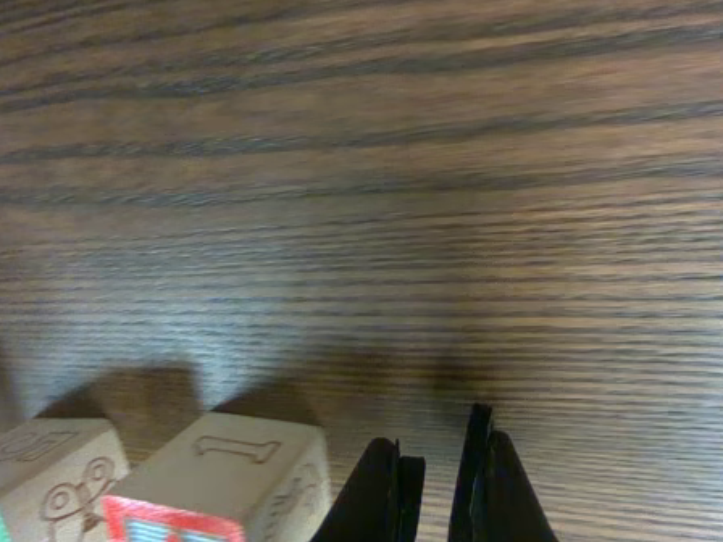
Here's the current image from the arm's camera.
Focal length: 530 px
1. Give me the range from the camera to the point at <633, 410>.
The distance between the lens and the point at <633, 410> is 0.088 m.
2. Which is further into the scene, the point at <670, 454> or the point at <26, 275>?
Of the two, the point at <670, 454> and the point at <26, 275>, the farther is the point at <26, 275>.
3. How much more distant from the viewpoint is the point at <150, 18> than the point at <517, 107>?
Behind the point at <517, 107>, at a greater camera distance, sits the point at <150, 18>, by 0.022 m.
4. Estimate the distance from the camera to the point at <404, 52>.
The picture puts the point at <404, 52> at a depth of 0.090 m.
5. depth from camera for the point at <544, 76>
The camera is separated from the point at <544, 76> by 0.082 m.
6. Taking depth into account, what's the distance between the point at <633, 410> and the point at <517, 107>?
Straight-line distance, the point at <633, 410> to the point at <517, 107>: 0.057 m.
